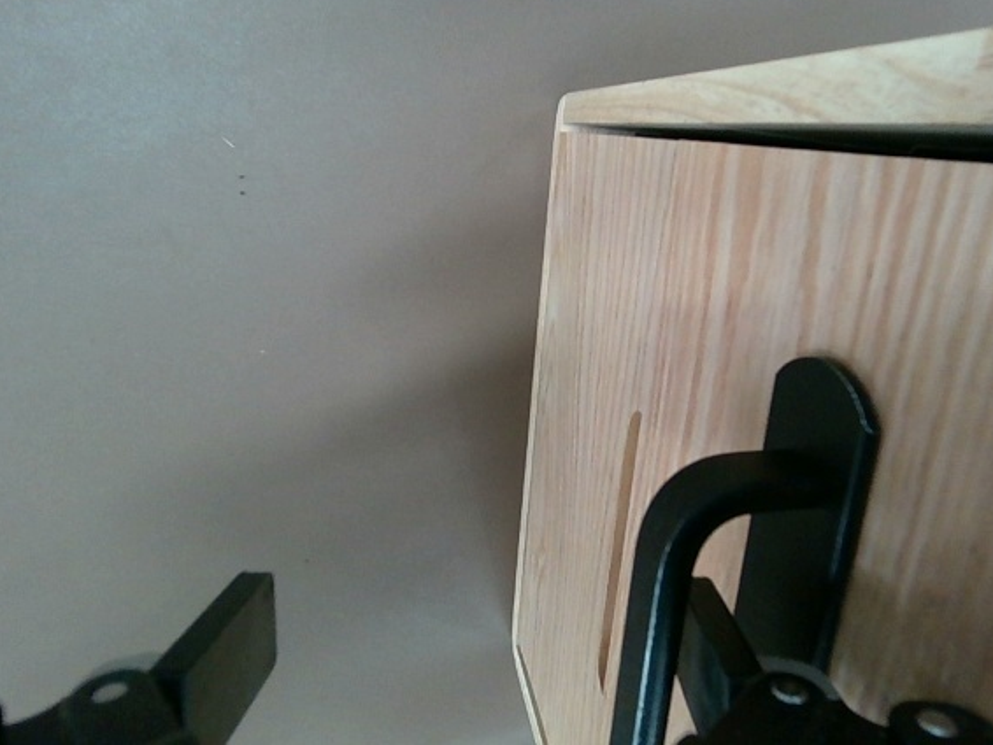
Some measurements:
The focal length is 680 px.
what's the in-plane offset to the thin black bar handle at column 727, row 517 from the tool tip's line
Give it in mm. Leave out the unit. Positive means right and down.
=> [+50, -25]
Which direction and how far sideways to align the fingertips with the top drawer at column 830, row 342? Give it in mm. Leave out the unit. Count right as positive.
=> +71
